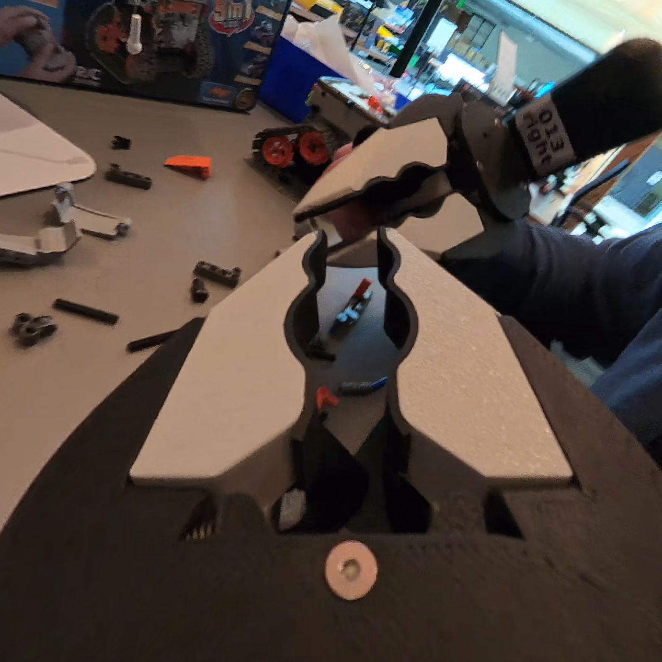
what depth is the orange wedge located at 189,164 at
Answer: Approximately 0.38 m.
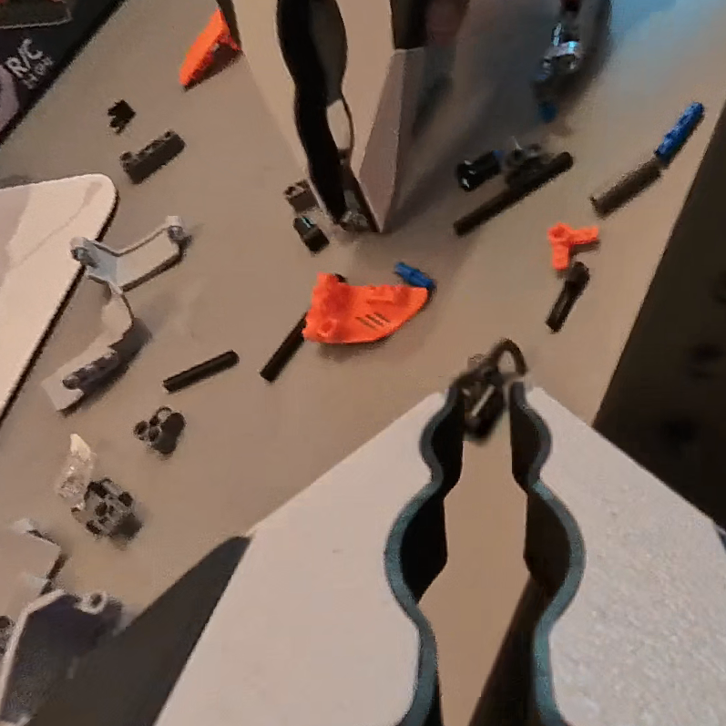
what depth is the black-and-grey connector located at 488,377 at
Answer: Approximately 0.22 m.
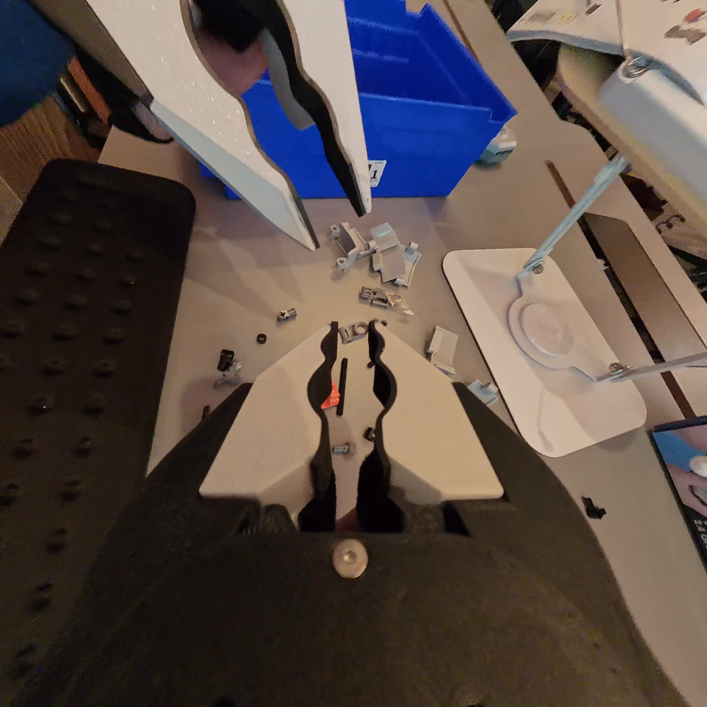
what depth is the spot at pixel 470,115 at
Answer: Approximately 0.27 m.
